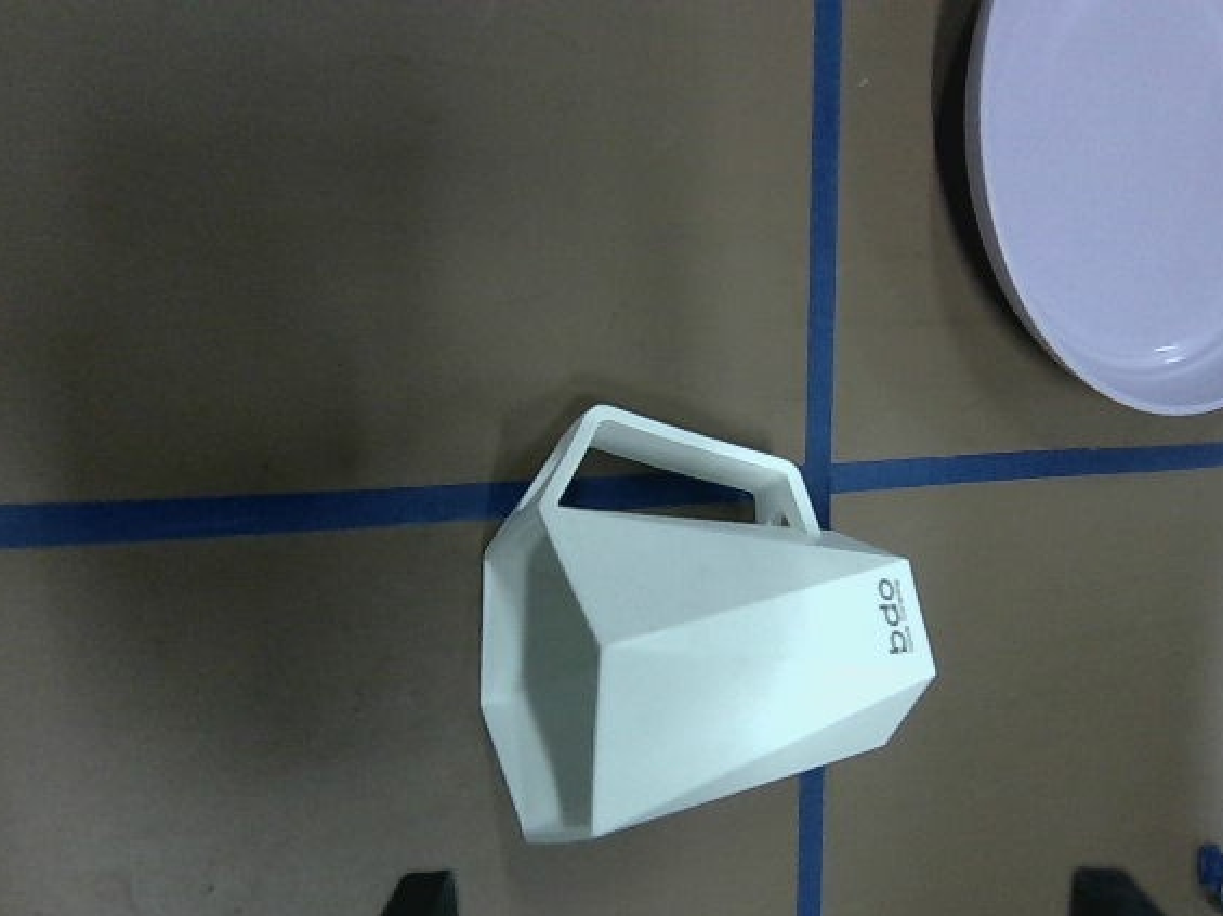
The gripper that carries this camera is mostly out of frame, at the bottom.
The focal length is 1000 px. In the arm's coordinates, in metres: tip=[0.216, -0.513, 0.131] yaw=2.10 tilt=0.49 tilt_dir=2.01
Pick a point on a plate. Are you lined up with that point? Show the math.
Plate: pixel (1172, 150)
Spot straight below the gripper: (612, 754)
Error right in the picture ≈ 0.251 m
Error up in the picture ≈ 0.160 m
Picture right, in the arm's axes = (cos(yaw), sin(yaw)) = (cos(2.10), sin(2.10)) = (-0.505, 0.863)
Picture up, in the arm's axes = (-sin(yaw), cos(yaw)) = (-0.863, -0.505)
Move = error right × picture right + error up × picture up = 0.251 × (-0.505, 0.863) + 0.160 × (-0.863, -0.505) = (-0.265, 0.136) m
Goal = tip + move = (0.216, -0.513) + (-0.265, 0.136) = (-0.049, -0.377) m
Distance to move = √((-0.265)² + 0.136²) = 0.298 m
Lined up (within 0.02 m)? 0.298 ≥ 0.02, so no
